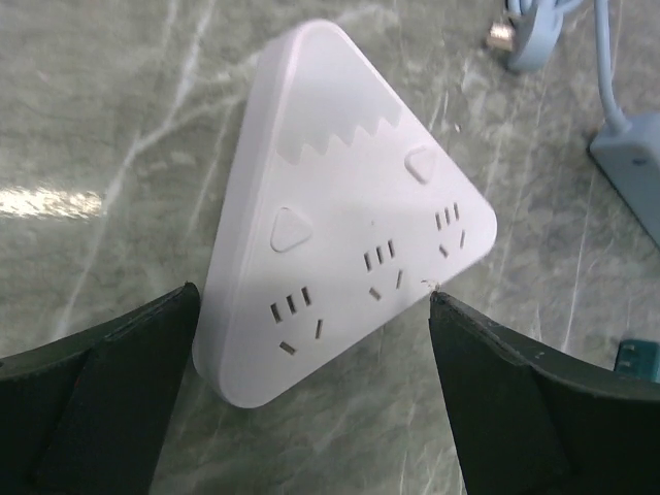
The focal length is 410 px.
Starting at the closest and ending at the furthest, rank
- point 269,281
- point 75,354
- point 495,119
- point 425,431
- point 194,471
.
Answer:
point 75,354, point 269,281, point 194,471, point 425,431, point 495,119

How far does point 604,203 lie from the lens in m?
0.31

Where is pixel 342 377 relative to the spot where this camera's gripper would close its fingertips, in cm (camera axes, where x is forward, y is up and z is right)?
(3.9, -4.2, 1.3)

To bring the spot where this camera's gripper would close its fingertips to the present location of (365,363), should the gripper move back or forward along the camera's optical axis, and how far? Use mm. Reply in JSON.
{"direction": "forward", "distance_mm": 46}

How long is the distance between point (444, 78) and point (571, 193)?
0.14 meters

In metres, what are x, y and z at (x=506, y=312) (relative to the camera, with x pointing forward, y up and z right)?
(0.247, -0.039, 0.110)

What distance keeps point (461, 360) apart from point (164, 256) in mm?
112

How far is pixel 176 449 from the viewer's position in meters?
0.15

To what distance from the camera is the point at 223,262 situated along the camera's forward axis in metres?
0.14

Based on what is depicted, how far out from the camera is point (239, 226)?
5.14 inches

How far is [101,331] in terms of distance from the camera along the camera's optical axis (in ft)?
0.33

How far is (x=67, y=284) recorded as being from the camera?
13.8 centimetres

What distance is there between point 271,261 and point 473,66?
196mm

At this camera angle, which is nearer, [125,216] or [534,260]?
[125,216]

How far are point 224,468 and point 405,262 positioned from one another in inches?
4.34

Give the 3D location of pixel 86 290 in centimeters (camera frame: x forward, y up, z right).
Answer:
(14.1, -1.4, -8.5)

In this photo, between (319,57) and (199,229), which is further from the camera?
(199,229)

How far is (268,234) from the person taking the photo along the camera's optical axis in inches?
5.16

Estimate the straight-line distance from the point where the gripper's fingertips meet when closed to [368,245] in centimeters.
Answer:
2.9

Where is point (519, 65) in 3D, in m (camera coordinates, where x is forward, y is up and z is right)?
(0.248, 0.114, 0.118)

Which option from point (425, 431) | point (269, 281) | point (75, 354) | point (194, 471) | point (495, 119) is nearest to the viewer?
point (75, 354)

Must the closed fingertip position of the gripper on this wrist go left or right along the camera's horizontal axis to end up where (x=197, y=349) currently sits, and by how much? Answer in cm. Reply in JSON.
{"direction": "left", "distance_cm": 4.0}

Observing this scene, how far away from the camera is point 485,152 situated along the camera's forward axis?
0.809 ft

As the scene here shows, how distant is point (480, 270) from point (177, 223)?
0.17 metres

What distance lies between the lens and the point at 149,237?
15.2 centimetres

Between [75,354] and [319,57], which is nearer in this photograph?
[75,354]

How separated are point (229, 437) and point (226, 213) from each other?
0.09 metres
